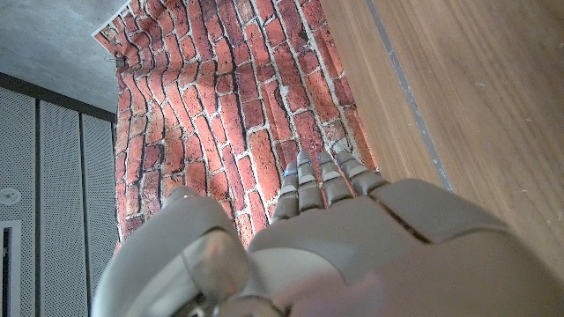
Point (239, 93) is 317 millimeters above the table.
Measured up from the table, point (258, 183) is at 309 millimeters.
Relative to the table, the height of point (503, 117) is 0 millimeters.
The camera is 142 millimeters above the table.
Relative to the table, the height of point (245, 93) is 297 millimeters.
